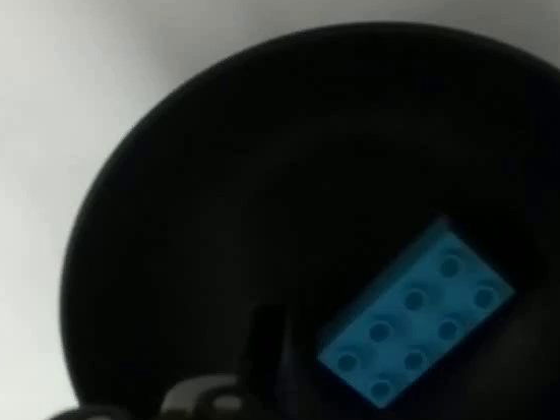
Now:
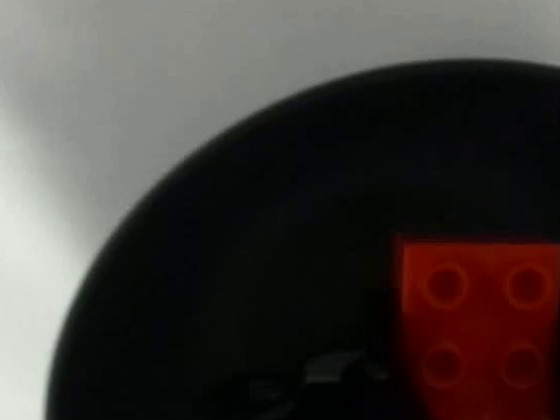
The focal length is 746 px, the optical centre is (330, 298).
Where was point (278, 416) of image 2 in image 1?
on the gripper
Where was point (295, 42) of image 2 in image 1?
[280, 15]
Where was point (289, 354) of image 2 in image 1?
[282, 279]
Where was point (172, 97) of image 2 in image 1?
[182, 63]
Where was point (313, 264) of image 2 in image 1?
[300, 203]
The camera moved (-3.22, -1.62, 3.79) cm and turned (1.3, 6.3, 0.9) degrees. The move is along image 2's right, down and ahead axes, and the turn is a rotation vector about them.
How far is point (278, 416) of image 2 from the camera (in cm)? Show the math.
Same point in image 1: it moves with the camera, so can't triangulate
Estimated depth: about 11.6 cm
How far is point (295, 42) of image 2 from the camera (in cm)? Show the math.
Same point in image 1: (280, 15)
Lens distortion: small
Corrected for the turn = (280, 15) rotated by (-1.3, -6.3, -0.9) degrees = (193, 32)
Shift in x = 193 - 295 = -102 px
Pixels from centre = 193 - 330 = -137 px
Depth = (focal length * move right - pixels from centre * move ahead) / shift = (746 * (-3.22) - (-137) * 3.79) / (-102) = (-2402.12 - (-519.23)) / (-102) = -1882.89 / (-102) = 18.5 cm
